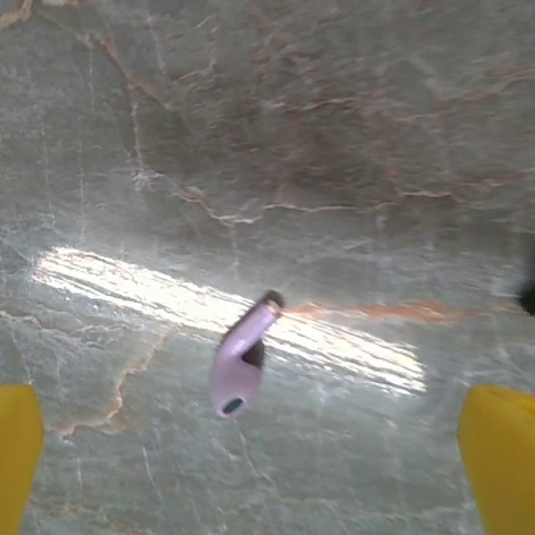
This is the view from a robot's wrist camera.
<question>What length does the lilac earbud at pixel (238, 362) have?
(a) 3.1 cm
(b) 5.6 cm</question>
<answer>(a) 3.1 cm</answer>
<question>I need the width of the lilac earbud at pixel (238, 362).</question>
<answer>1.3 cm</answer>
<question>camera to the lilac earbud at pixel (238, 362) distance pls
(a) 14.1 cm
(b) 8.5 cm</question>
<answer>(a) 14.1 cm</answer>
